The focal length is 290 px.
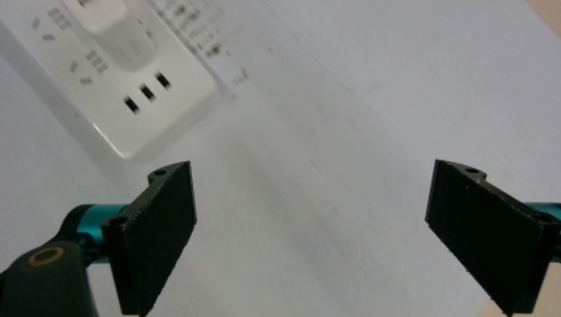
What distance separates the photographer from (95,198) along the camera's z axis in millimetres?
219

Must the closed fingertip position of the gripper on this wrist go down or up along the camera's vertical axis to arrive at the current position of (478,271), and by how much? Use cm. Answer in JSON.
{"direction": "down", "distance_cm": 2.5}

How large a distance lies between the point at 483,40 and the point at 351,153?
0.170m

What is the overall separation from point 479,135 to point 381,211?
11.5 cm

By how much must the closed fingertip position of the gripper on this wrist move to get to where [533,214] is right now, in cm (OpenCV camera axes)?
(4.9, 0.6, -4.7)

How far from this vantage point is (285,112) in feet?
0.789

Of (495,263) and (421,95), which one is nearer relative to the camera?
(495,263)

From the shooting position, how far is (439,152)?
248 mm

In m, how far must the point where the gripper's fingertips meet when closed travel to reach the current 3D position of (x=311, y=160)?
0.126

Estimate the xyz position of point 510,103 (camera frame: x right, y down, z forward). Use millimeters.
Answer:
(210, -50, 261)

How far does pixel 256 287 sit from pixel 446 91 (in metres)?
0.234

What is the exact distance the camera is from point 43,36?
0.663 ft

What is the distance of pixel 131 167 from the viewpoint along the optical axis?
224mm

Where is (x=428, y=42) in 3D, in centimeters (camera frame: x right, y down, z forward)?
(13.5, -10.5, 26.1)

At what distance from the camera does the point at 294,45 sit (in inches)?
9.79

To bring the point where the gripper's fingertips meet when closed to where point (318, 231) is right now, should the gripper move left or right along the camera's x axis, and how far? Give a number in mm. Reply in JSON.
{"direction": "right", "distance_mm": 22}

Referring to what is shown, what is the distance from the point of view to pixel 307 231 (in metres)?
0.230

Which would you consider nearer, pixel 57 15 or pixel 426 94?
pixel 57 15

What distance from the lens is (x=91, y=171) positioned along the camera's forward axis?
221 millimetres

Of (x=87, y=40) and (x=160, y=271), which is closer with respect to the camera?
(x=160, y=271)

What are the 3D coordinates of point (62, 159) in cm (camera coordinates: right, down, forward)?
(-16.8, 0.1, 22.0)

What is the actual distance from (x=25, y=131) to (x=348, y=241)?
26.7cm

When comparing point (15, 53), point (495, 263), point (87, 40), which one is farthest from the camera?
point (15, 53)

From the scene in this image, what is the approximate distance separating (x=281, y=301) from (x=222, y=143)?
13.2 centimetres

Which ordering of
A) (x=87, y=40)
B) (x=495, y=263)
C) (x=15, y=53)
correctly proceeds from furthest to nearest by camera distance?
1. (x=15, y=53)
2. (x=87, y=40)
3. (x=495, y=263)

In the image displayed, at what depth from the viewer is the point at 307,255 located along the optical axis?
0.746 ft

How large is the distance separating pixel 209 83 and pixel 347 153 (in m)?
0.123
